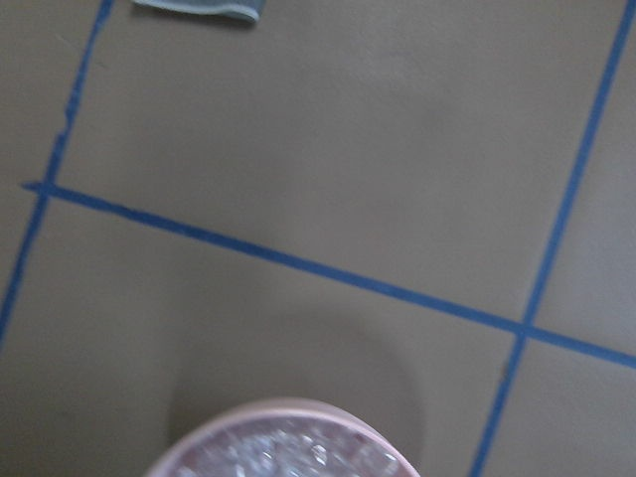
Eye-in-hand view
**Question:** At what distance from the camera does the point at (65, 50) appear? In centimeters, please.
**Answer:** 36.1 centimeters

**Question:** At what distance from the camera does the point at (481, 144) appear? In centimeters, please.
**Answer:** 37.3 centimeters

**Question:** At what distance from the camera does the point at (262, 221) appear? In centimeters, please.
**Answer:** 37.0 centimeters

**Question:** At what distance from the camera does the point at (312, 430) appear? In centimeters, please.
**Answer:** 32.6 centimeters

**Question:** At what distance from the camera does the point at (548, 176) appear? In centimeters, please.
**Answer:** 37.6 centimeters

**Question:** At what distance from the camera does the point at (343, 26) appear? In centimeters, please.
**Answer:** 36.8 centimeters

